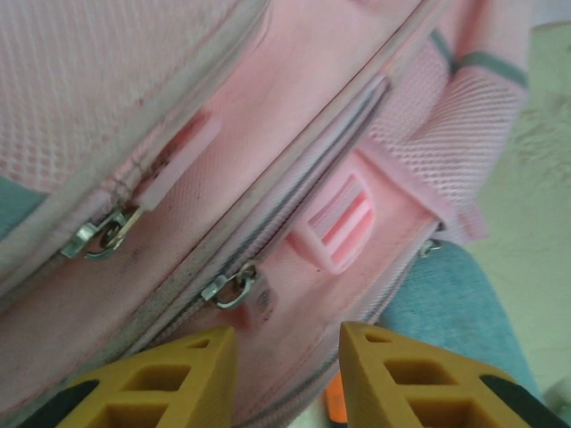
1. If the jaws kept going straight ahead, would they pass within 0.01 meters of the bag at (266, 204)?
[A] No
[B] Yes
A
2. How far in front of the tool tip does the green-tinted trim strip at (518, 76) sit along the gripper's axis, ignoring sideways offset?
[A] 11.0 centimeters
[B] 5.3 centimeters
A
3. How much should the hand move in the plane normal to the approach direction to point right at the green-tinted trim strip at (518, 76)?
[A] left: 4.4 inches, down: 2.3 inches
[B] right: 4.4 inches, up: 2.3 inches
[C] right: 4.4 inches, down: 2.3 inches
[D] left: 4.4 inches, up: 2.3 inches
B
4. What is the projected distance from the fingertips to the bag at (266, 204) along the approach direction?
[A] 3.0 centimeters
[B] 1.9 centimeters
B
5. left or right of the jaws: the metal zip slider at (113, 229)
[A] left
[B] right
A
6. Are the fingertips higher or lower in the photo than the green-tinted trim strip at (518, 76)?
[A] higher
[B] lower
B
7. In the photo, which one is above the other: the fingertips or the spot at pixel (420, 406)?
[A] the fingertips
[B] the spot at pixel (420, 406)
A
